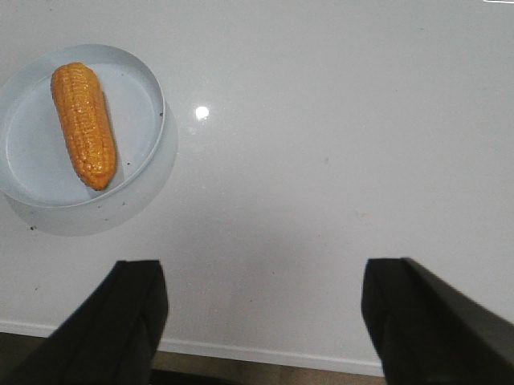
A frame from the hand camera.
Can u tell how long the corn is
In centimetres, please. 13cm
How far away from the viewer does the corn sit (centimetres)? 38cm
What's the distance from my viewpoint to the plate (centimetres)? 39cm
